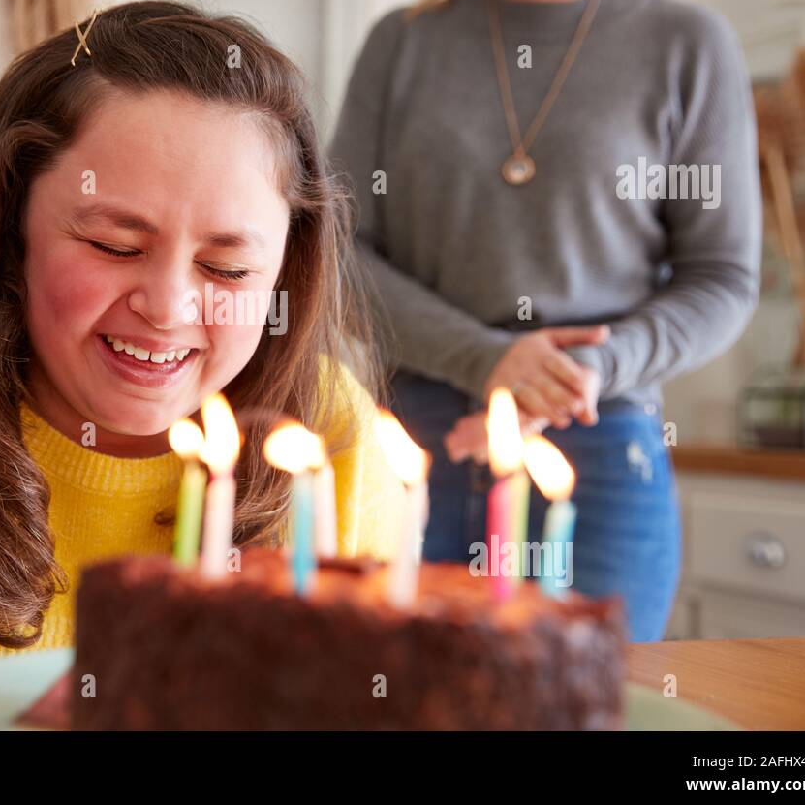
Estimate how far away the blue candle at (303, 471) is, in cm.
46.6
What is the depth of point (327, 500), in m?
0.564
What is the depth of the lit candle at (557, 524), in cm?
51.3
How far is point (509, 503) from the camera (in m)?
0.505
